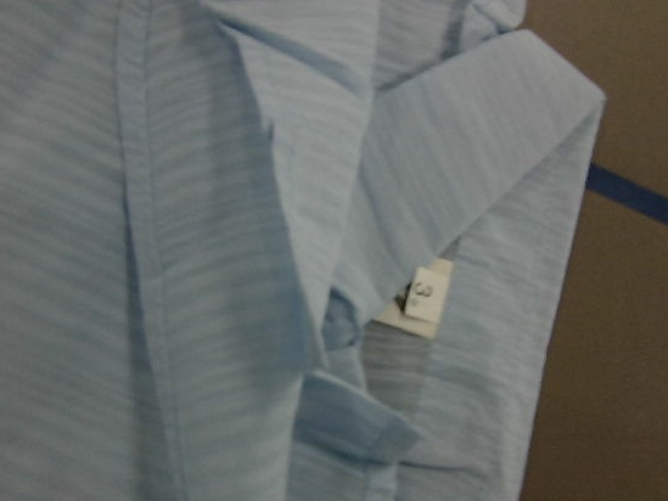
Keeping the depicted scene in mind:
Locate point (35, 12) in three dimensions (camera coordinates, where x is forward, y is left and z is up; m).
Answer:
(0.150, 0.080, 0.064)

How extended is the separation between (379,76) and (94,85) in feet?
0.28

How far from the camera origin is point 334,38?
16.8 centimetres

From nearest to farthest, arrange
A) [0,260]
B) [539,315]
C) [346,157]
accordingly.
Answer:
[0,260]
[346,157]
[539,315]

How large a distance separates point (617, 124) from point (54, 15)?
7.40 inches

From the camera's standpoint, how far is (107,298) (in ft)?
0.48

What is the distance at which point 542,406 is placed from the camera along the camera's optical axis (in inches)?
7.14

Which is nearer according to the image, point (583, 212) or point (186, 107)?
point (186, 107)

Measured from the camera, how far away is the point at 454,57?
18.6cm

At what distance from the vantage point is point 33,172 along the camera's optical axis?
14.4 cm

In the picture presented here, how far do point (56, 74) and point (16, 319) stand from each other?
0.07 metres

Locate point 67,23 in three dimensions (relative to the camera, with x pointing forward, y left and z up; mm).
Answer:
(152, 72, 62)

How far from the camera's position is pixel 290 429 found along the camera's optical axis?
0.15 m

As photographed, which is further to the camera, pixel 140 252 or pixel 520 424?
pixel 520 424

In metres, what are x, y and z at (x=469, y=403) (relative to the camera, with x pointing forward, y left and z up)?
(0.172, -0.041, -0.047)

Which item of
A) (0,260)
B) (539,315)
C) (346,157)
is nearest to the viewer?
(0,260)

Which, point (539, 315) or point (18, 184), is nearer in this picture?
point (18, 184)

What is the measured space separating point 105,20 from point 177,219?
59mm

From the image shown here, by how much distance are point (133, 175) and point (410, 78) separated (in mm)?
92

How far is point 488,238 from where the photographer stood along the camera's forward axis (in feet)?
0.60

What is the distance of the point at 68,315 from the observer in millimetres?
142

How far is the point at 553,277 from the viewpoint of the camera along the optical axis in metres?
0.19
